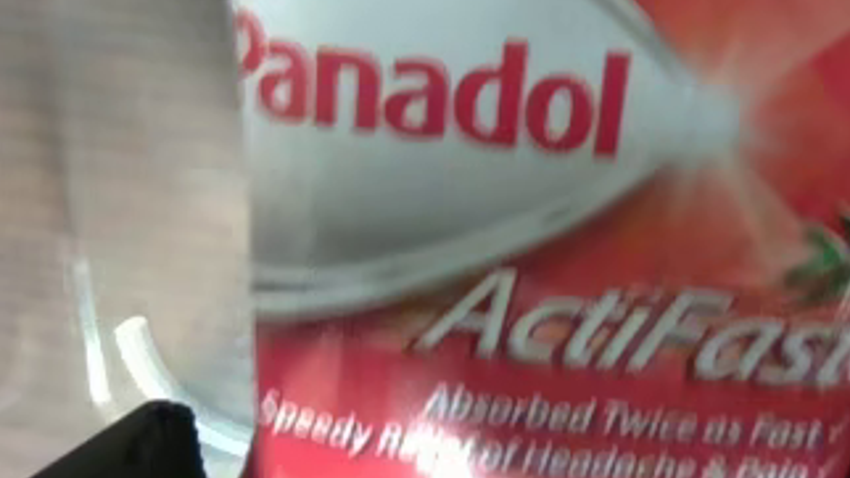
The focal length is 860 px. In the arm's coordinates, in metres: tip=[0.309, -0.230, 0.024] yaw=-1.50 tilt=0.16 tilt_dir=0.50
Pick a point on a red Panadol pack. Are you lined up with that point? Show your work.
Red Panadol pack: at (619, 3)
Spot straight below the gripper: (483, 442)
Error right in the picture ≈ 0.011 m
Error up in the picture ≈ 0.050 m
Picture right, in the arm's axes = (cos(yaw), sin(yaw)) = (cos(-1.50), sin(-1.50)) = (0.071, -0.997)
Picture up, in the arm's axes = (-sin(yaw), cos(yaw)) = (0.997, 0.071)
Move = error right × picture right + error up × picture up = 0.011 × (0.071, -0.997) + 0.050 × (0.997, 0.071) = (0.051, -0.007) m
Target = tip + move = (0.309, -0.230) + (0.051, -0.007) = (0.360, -0.237) m
Distance to move = √(0.051² + (-0.007)²) = 0.051 m
Lined up (within 0.02 m)? 0.051 ≥ 0.02, so no
